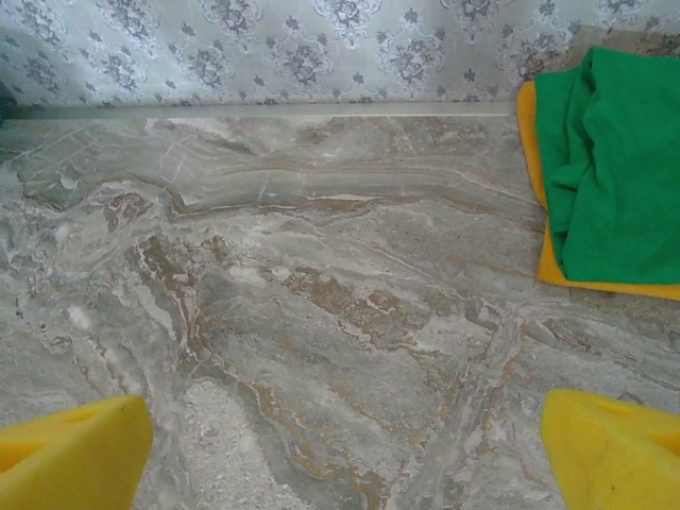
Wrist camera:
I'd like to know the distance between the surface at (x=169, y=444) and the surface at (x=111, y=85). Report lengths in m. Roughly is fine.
Approx. 0.44 metres.

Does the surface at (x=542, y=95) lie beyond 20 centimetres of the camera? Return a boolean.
True

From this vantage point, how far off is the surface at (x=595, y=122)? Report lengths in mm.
Approx. 313 millimetres.

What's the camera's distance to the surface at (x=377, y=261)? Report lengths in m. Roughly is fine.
Approx. 0.35 metres.

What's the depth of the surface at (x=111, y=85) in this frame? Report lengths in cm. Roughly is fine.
Approx. 51 centimetres.

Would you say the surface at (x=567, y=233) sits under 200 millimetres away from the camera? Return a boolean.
False

